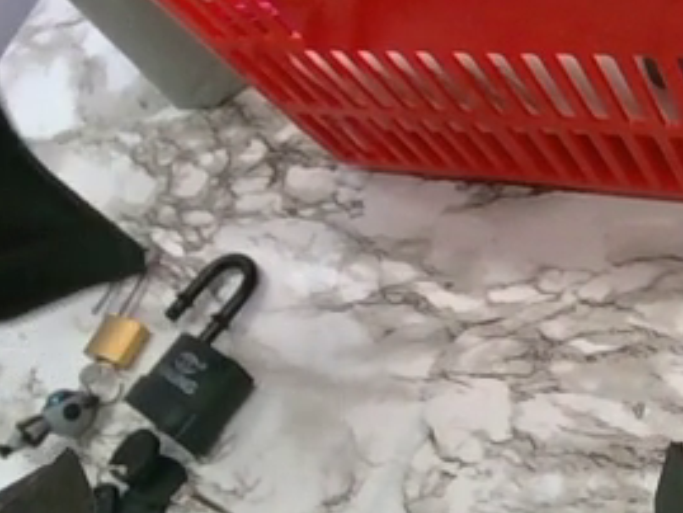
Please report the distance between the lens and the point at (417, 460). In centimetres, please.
approx. 43 centimetres

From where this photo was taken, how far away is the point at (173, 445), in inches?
approx. 20 inches

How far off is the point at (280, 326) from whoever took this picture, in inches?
approx. 20 inches

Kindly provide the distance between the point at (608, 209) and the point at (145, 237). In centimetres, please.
approx. 29 centimetres

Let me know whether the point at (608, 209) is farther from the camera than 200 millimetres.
yes

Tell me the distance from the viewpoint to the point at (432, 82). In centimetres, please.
approx. 41 centimetres

